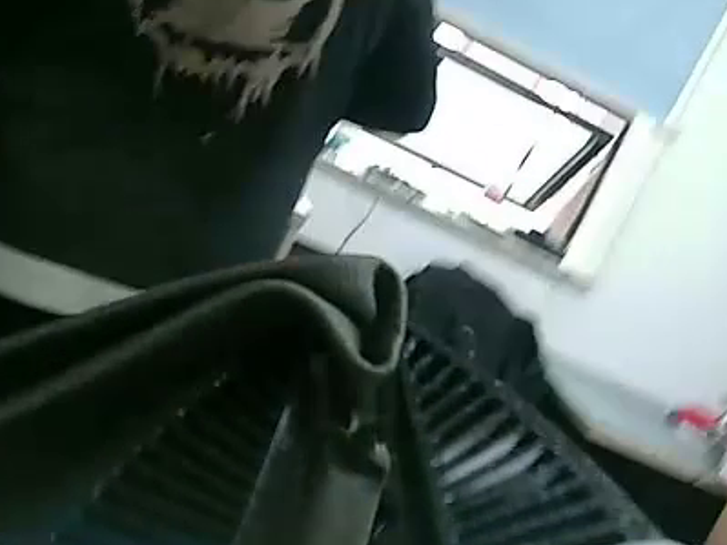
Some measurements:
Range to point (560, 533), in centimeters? 9 centimeters
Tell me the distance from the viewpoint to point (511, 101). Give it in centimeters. 224 centimeters
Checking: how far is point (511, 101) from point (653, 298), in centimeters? 72 centimeters
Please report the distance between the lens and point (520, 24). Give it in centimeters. 215 centimeters
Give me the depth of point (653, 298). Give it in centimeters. 240 centimeters
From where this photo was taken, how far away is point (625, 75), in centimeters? 221 centimeters
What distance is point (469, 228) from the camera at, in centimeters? 231 centimeters
